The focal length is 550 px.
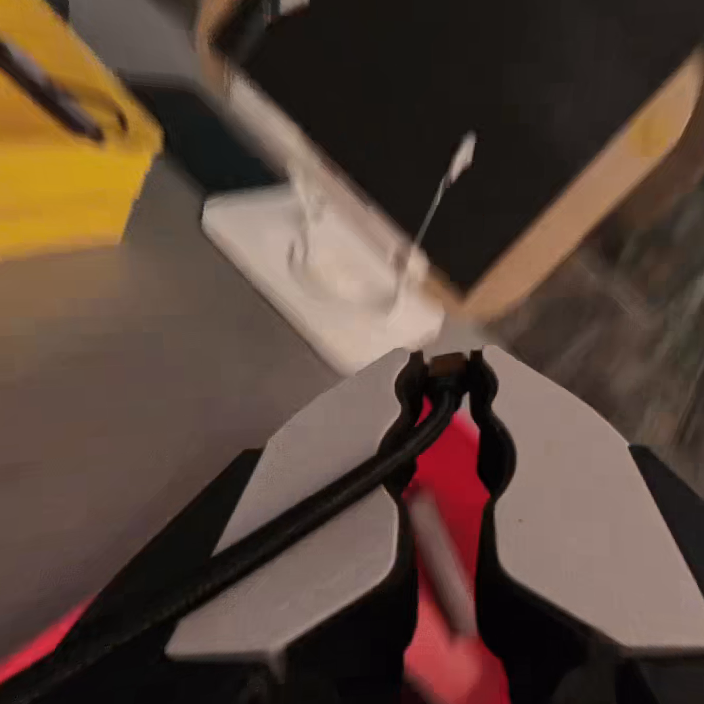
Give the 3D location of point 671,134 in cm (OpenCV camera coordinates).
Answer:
(20.5, -13.8, 32.1)

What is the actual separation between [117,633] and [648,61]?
1.313ft

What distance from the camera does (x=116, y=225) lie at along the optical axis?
1.584ft

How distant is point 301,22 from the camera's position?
1.413 feet

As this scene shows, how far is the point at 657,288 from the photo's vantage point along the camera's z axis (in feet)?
9.415

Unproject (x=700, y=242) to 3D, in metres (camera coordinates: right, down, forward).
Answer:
(2.434, -0.766, 3.429)

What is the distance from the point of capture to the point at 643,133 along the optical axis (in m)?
0.328

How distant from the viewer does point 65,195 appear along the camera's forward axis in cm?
42.7

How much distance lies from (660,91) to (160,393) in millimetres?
391

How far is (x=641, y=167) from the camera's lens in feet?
1.084

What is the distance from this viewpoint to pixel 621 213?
2.779 meters

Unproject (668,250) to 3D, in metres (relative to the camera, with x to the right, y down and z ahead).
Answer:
(2.017, -0.644, 3.157)

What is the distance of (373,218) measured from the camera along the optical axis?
0.415 m

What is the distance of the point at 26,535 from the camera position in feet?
1.087

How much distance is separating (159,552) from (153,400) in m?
0.348
